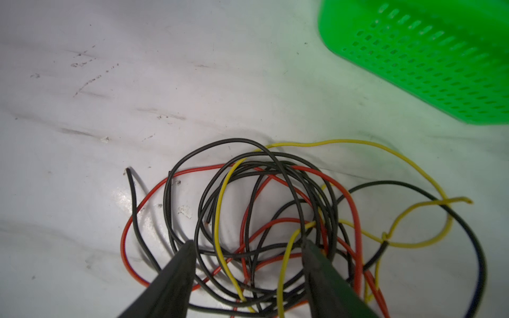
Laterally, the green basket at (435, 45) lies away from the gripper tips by 12.1cm to the right.
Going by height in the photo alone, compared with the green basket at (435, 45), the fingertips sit lower.
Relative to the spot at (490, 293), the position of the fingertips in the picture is higher.
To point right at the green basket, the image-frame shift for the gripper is up.
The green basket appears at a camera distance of 11.6cm.
